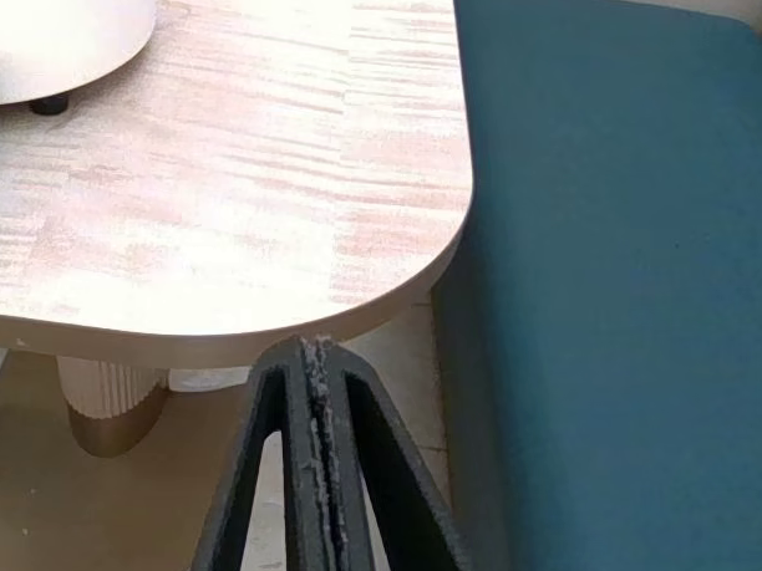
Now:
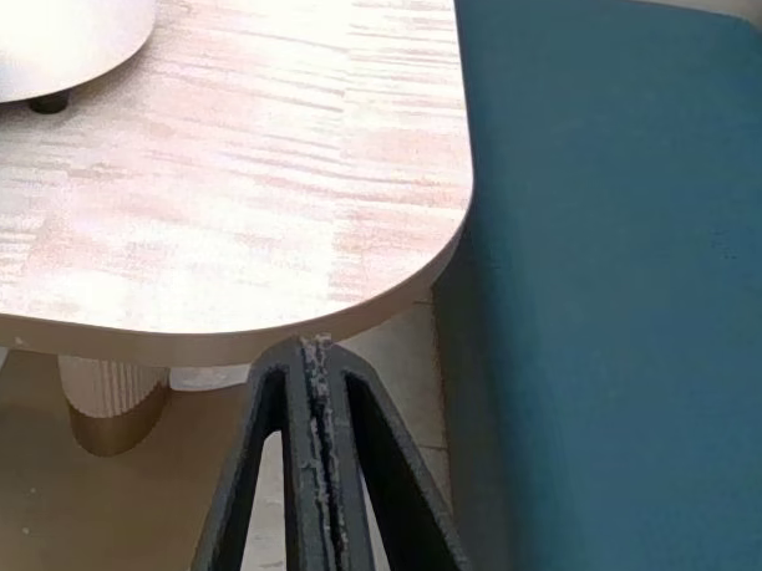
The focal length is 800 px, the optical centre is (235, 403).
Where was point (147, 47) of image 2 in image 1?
[148, 49]
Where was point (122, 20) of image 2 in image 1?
[123, 22]
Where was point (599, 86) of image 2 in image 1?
[598, 88]
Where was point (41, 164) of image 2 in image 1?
[42, 166]
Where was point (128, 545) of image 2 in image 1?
[127, 546]
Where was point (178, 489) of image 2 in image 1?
[177, 490]
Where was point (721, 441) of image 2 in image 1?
[719, 442]
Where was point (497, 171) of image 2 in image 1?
[495, 173]
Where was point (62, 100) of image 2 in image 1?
[63, 101]
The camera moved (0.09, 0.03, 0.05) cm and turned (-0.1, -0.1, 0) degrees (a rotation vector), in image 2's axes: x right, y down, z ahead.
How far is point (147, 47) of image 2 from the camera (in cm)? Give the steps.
In image 1: (148, 49)
Lens distortion: small
Corrected for the turn = (148, 49) rotated by (0.1, 0.1, 0) degrees = (149, 47)
Parallax in x = 149 - 147 = 2 px, too small to triangulate
Depth: about 46.2 cm
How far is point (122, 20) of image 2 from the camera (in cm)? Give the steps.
In image 1: (123, 22)
Lens distortion: small
Corrected for the turn = (123, 22) rotated by (0.1, 0.1, 0) degrees = (124, 20)
Parallax in x = 124 - 122 = 2 px, too small to triangulate
Depth: about 41.1 cm
